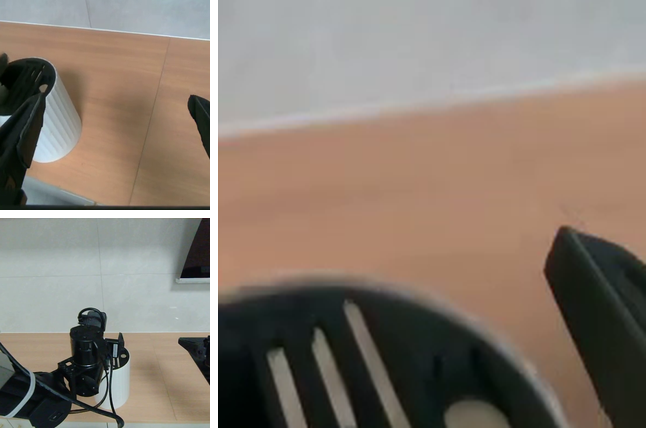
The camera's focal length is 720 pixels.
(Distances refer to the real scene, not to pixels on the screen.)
Measured point to point, the point at (306, 72) and the point at (568, 51) are 25 cm apart.
The distance from the camera to the point at (435, 136) comes out to 69 cm.
Seen from the camera, the point at (262, 105) lies at a depth of 67 cm.
The Euclidean distance from the point at (262, 105) to the point at (349, 20) measures 11 cm.
The picture puts the point at (568, 51) at a depth of 74 cm.
Measured from the camera, the farther of the point at (492, 204) and the point at (577, 51) is the point at (577, 51).
The z-distance from the camera to the point at (349, 20) is 65 cm.
